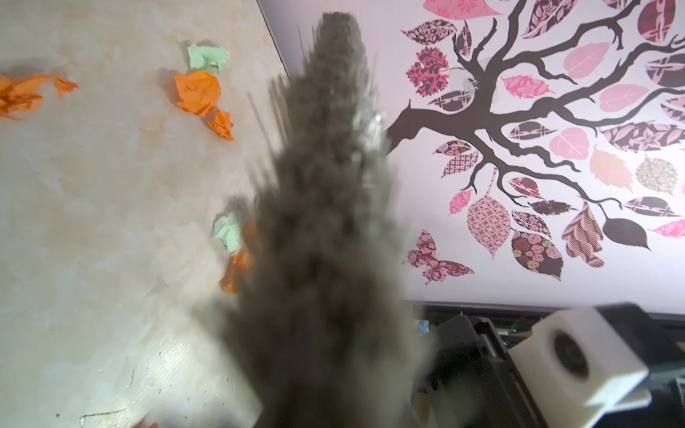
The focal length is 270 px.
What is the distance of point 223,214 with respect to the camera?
0.393 m

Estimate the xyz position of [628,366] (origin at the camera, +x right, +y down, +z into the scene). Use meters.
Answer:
(0.123, 0.061, 0.123)

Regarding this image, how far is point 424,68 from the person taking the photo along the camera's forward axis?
1.709 ft

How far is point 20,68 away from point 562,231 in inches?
34.07

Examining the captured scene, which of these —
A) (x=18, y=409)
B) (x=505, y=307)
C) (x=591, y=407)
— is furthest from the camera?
(x=505, y=307)

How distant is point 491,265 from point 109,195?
2.539 ft

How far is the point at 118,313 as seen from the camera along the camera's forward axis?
275 millimetres

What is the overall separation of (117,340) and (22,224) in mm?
131

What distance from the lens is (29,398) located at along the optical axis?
0.727ft

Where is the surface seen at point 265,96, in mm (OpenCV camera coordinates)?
(-148, -213, 494)

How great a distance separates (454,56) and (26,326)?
2.166 feet

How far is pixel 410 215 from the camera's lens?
71.5cm

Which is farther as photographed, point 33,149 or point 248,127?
point 248,127

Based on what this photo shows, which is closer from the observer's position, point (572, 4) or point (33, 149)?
point (33, 149)

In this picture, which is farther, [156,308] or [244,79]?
[244,79]

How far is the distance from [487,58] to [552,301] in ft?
1.884

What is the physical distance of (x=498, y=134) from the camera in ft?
1.761

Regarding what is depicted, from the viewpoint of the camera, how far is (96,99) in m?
0.270

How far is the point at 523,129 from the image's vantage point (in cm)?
51.7

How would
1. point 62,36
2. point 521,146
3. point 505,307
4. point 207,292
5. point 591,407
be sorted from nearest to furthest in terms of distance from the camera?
point 591,407 → point 62,36 → point 207,292 → point 521,146 → point 505,307

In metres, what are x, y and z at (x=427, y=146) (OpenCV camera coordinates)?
(0.190, -0.145, 0.601)

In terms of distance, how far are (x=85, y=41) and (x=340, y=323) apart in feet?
1.295

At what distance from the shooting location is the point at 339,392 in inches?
2.61
